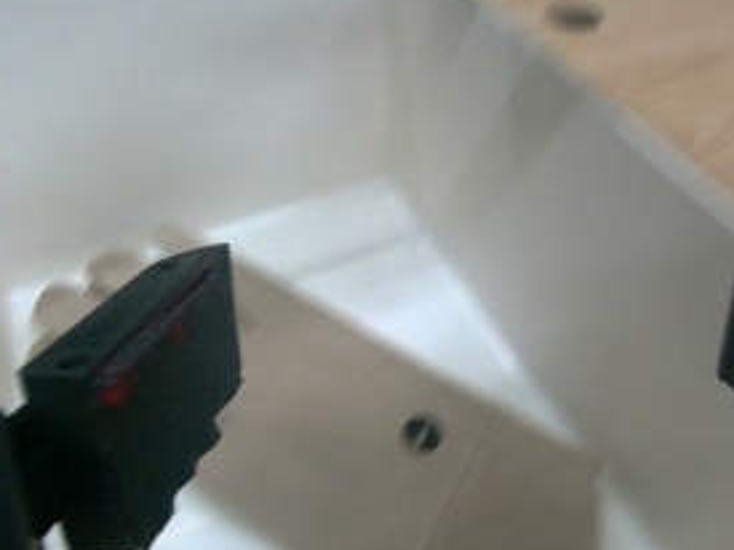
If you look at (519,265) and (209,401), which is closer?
(209,401)

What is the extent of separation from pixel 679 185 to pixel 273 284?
0.18m

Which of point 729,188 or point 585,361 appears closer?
point 585,361

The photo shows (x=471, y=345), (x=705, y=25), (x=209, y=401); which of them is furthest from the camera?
(x=705, y=25)

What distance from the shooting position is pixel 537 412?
0.25m

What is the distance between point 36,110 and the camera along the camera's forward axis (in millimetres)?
244

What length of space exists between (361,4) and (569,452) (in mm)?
217

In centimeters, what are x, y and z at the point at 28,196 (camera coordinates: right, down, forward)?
(-14.7, -3.5, 26.8)

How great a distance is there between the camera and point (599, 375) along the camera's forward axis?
0.21 m

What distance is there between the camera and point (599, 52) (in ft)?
1.46

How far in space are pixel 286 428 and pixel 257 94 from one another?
0.502 feet

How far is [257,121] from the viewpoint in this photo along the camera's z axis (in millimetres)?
287

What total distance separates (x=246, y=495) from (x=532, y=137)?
16.8 cm

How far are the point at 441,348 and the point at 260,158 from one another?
5.26 inches

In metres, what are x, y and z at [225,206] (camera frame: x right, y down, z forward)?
(-0.073, -0.036, 0.314)

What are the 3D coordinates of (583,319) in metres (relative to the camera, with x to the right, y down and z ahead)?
(0.083, 0.017, 0.214)

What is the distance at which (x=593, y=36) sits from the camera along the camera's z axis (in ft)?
1.51

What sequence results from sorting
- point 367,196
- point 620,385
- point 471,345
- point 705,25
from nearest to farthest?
point 620,385
point 471,345
point 367,196
point 705,25

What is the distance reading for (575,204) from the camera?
0.20m

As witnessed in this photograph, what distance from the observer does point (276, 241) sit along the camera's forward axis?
1.033 ft

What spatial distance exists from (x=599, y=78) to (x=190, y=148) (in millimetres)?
307

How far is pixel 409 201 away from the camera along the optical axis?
324 millimetres

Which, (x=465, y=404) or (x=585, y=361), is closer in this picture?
(x=585, y=361)
